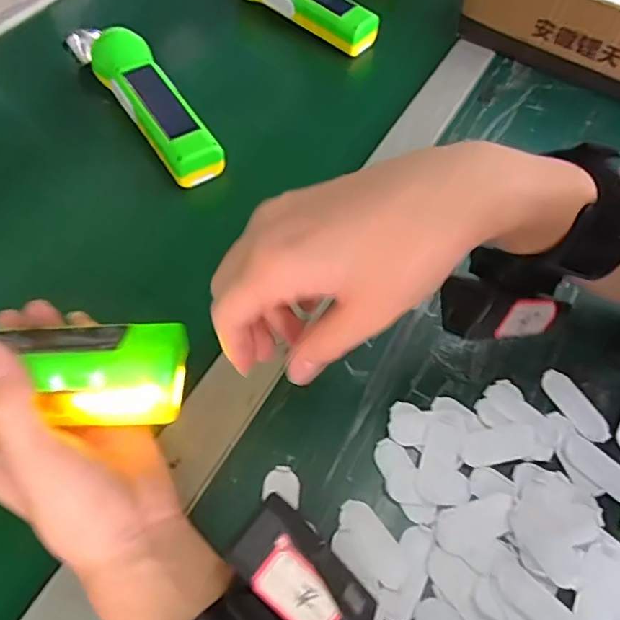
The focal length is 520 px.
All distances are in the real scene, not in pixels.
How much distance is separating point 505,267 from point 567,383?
137mm

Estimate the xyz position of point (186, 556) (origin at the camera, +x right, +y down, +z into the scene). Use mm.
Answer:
(-57, 114, 240)

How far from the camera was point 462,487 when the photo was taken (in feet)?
0.99

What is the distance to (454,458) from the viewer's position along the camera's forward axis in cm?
31.1

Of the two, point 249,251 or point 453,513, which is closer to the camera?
point 249,251

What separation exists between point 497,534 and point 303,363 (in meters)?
0.15

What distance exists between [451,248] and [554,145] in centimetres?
34.7

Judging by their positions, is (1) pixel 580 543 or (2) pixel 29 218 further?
(2) pixel 29 218

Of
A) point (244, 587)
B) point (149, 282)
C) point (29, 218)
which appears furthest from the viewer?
point (149, 282)

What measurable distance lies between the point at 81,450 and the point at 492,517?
221 millimetres

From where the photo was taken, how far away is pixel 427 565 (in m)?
0.28

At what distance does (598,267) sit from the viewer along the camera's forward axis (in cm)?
24.0

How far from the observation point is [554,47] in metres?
0.48

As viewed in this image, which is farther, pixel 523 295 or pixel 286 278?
pixel 523 295

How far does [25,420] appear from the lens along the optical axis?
0.21 m

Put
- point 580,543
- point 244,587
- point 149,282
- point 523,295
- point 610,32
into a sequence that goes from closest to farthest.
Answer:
point 244,587 < point 523,295 < point 580,543 < point 610,32 < point 149,282

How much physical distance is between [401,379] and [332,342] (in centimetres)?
12.2

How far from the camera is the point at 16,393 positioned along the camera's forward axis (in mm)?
213

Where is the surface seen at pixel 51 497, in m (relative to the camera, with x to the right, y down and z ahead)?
(-0.108, 0.079, 0.215)

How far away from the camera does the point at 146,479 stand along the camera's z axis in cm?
24.9

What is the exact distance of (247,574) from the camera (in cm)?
22.4

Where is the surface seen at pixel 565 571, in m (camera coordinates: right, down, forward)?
(0.137, 0.140, 0.283)

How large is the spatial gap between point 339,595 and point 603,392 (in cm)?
23.1
